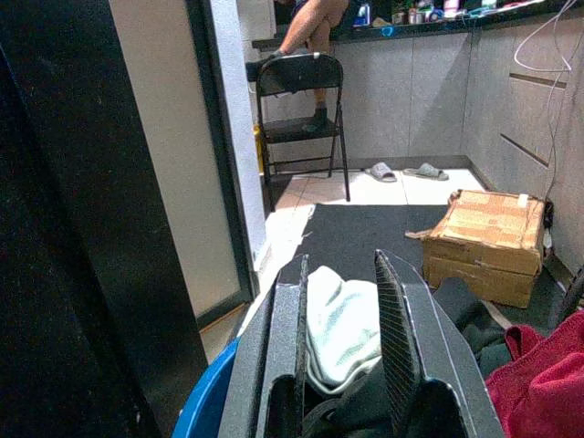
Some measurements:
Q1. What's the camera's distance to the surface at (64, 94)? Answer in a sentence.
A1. I'd estimate 22.3 cm.

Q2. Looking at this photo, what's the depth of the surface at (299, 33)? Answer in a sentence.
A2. The surface at (299, 33) sits about 165.2 cm away.

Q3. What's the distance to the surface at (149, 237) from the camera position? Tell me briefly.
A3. Roughly 30.7 cm from the viewpoint.

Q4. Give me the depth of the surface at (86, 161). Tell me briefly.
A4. Looks like 24.0 cm.

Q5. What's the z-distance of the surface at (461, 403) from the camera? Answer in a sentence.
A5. I'd say 6.2 cm.

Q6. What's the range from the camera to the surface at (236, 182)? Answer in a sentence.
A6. The camera is 109.3 cm from the surface at (236, 182).

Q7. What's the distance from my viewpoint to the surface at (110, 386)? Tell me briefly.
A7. 26.2 cm from the camera.

